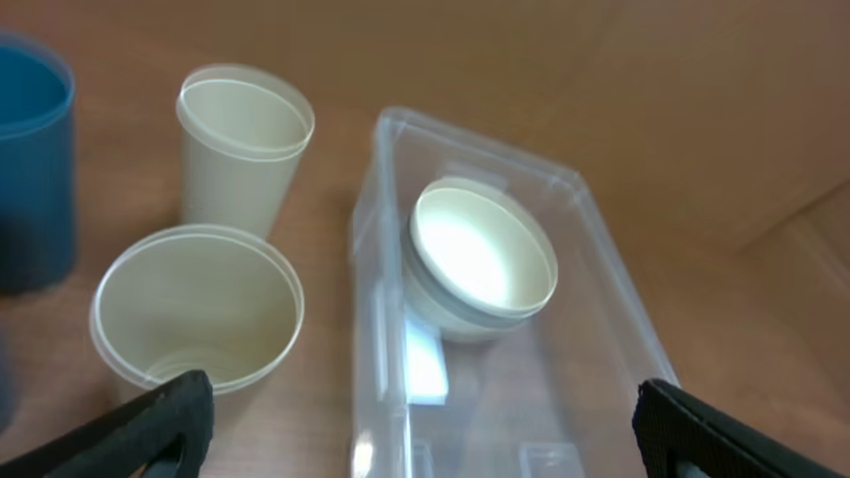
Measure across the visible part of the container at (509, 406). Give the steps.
Real size ≈ 29.7 cm
Edges: (353, 292), (635, 292)
Size in the image = 635 - 353 = 282 px
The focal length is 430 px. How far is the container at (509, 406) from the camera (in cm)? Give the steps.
Depth = focal length * real size / size in the image = 430 * 29.7 / 282 = 45.3 cm
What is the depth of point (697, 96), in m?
0.693
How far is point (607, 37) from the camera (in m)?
0.602
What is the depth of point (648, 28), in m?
0.600
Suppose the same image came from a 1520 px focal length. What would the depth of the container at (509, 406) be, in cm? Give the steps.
Depth = focal length * real size / size in the image = 1520 * 29.7 / 282 = 160.1 cm
